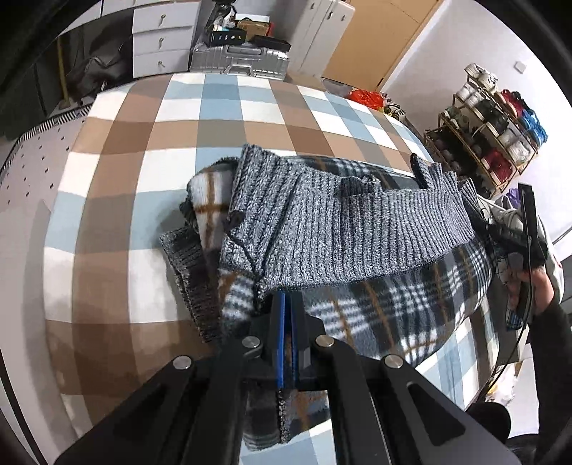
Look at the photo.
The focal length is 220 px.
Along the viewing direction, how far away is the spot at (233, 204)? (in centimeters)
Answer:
approx. 12.1 cm
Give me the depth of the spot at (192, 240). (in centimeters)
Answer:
approx. 15.1 cm
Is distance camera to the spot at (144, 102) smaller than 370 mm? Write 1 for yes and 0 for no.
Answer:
1
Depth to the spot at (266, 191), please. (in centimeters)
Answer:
approx. 13.0 cm
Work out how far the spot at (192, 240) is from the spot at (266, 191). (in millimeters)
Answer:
approx. 67 mm
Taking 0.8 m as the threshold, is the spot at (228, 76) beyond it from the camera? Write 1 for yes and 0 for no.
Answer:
0
